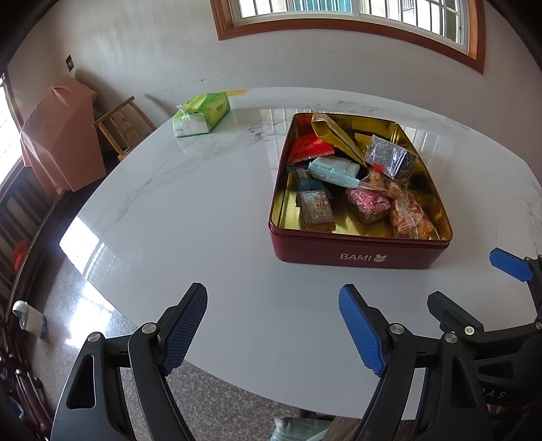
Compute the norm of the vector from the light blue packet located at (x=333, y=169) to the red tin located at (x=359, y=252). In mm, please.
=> I'd say 94 millimetres.
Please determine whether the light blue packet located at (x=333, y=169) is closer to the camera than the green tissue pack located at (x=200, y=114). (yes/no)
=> Yes.
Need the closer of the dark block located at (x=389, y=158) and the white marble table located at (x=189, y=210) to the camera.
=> The dark block, it seems.
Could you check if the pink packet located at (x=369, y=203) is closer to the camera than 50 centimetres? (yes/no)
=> Yes.
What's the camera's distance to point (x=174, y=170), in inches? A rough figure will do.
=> That's 13 inches.
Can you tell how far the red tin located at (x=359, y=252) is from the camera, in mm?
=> Maybe 165 millimetres.
